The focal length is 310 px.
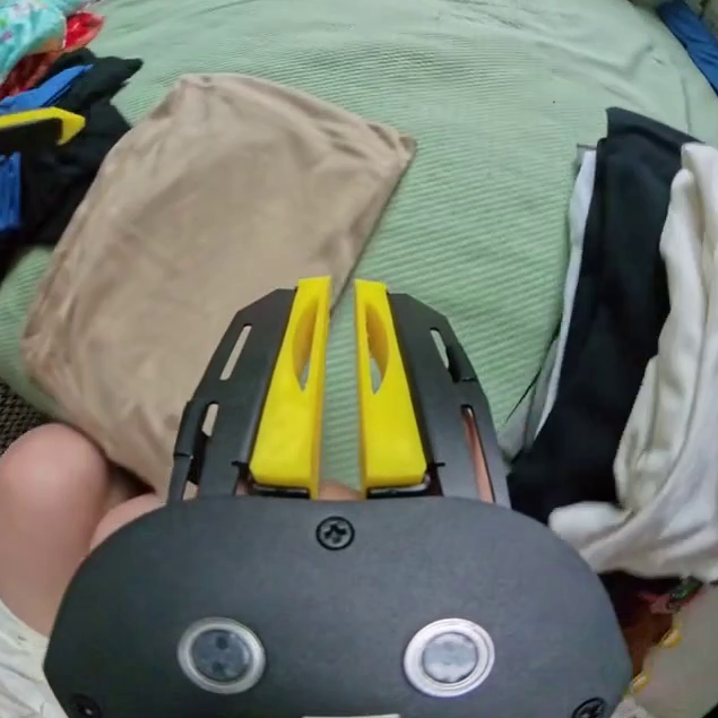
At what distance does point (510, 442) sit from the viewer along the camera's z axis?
8.38 inches

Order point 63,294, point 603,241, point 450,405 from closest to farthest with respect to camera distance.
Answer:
point 450,405 < point 603,241 < point 63,294

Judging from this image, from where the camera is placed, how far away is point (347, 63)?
241mm

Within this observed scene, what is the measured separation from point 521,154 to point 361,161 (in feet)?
0.521

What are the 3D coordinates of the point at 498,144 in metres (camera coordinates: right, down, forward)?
(0.138, -0.197, 0.237)

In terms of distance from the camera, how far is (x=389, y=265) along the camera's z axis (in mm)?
224

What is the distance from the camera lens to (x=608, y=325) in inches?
6.51

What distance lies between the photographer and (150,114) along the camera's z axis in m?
0.217

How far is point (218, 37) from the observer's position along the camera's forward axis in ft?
0.796

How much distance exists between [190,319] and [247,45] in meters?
0.347

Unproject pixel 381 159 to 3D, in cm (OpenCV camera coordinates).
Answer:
(2.1, -16.5, 22.8)

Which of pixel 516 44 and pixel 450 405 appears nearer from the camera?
pixel 450 405

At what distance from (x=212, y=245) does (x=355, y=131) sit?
0.164m

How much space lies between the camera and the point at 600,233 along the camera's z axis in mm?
178

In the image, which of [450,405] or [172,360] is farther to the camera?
[172,360]

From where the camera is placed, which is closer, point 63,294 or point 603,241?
point 603,241

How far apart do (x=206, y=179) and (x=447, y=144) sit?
8.91 inches

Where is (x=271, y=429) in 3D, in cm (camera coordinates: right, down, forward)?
(-2.0, 1.7, 7.1)

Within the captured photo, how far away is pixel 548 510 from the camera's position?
154 mm

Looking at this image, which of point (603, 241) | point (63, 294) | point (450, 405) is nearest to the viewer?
point (450, 405)

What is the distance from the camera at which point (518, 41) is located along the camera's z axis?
251 millimetres

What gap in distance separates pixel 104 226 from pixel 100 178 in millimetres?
58

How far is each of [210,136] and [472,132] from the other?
10.19 inches
